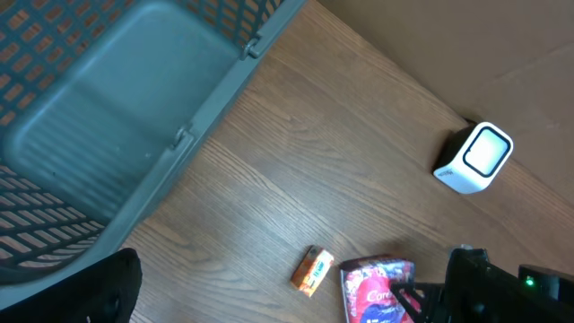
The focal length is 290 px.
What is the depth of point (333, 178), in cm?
55.2
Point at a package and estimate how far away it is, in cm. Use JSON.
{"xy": [314, 267], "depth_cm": 46.5}
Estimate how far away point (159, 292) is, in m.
0.447
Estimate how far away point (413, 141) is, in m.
0.611
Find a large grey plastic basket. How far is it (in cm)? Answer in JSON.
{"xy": [126, 72], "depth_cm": 48.8}
